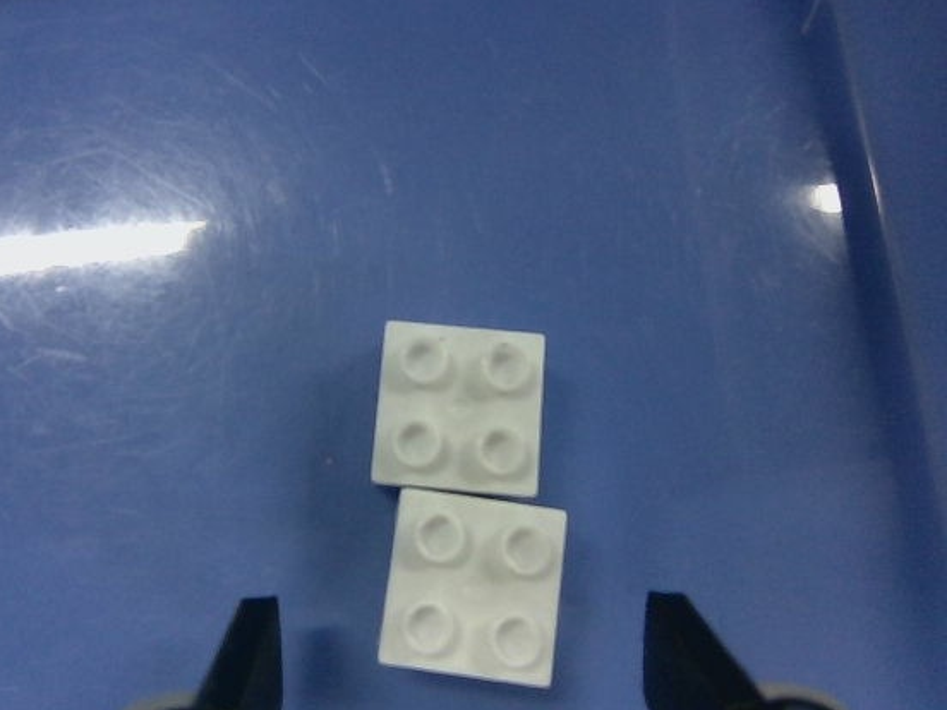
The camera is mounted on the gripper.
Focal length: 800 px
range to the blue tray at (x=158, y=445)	7 inches
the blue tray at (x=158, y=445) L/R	left
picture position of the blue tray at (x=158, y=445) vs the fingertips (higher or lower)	higher
